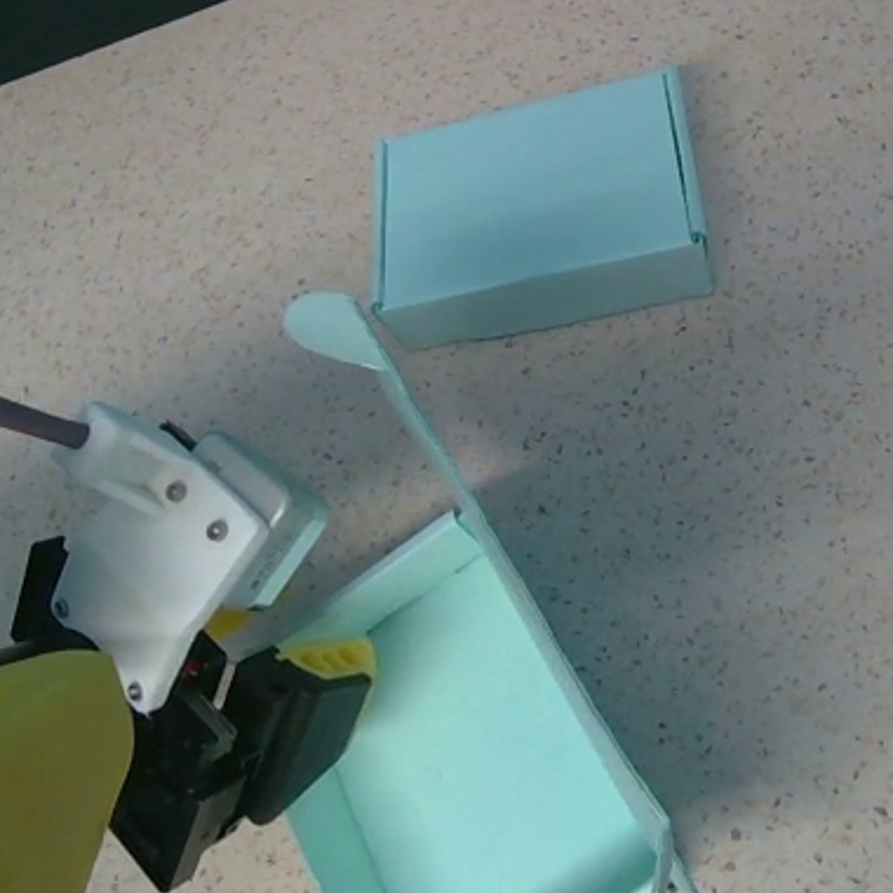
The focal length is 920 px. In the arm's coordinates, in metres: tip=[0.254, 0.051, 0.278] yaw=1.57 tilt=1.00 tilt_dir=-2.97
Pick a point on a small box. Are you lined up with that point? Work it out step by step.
Small box: pixel (551, 212)
Where the gripper would land if it went straight down: (780, 821)
Offset right in the picture ≈ -0.069 m
Offset up in the picture ≈ 0.243 m
Picture right, in the arm's axes = (cos(yaw), sin(yaw)) = (cos(1.57), sin(1.57)) = (0.001, 1.000)
Picture up, in the arm's axes = (-sin(yaw), cos(yaw)) = (-1.000, 0.001)
Move = offset right · picture right + offset up · picture up = -0.069 · (0.001, 1.000) + 0.243 · (-1.000, 0.001) = (-0.243, -0.069) m
New position = tip + move = (0.254, 0.051) + (-0.243, -0.069) = (0.011, -0.018) m
Distance to move = √((-0.243)² + (-0.069)²) = 0.253 m
Lined up (within 0.02 m)? 0.253 ≥ 0.02, so no
